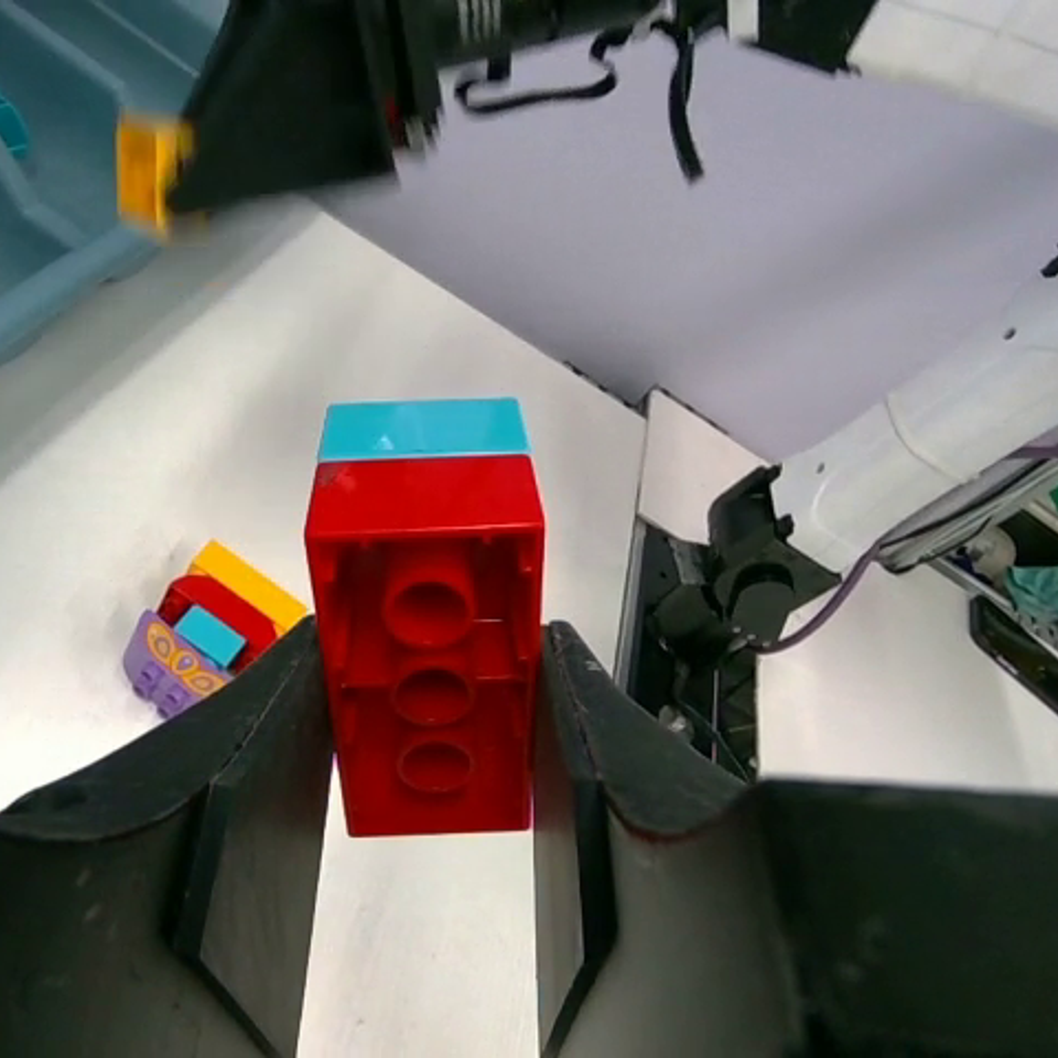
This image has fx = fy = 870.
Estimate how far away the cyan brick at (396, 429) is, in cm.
13.3
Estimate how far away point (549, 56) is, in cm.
65.4
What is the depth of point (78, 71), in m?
0.554
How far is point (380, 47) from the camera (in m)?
0.274
